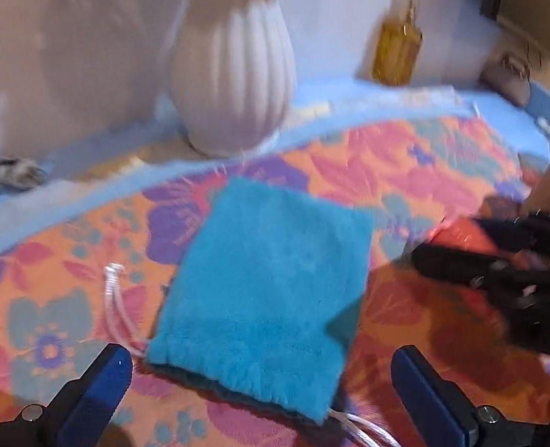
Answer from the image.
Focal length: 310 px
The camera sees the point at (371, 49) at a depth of 14.5 inches.
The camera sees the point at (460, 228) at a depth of 6.1 inches.
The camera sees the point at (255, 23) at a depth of 6.4 inches.
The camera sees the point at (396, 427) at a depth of 4.5 inches.
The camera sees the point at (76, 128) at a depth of 9.6 inches.
